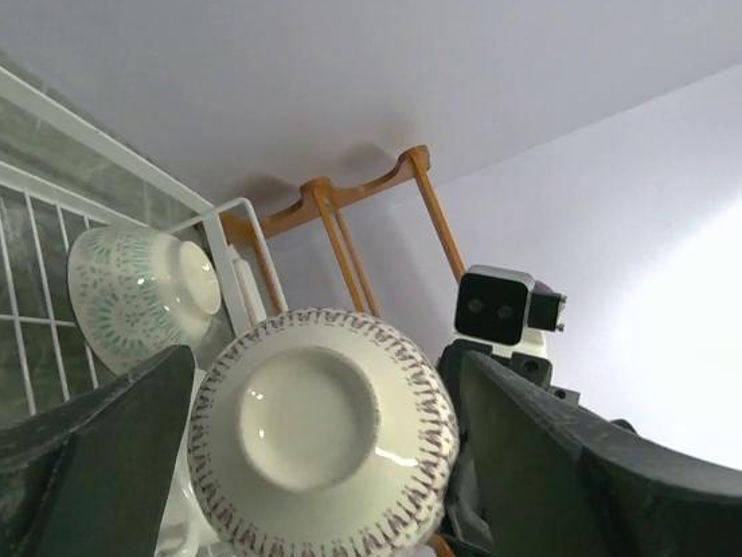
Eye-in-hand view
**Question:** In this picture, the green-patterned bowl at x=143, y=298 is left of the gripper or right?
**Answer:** Left.

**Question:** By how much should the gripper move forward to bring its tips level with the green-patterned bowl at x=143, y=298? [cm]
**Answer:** 11.9 centimeters.

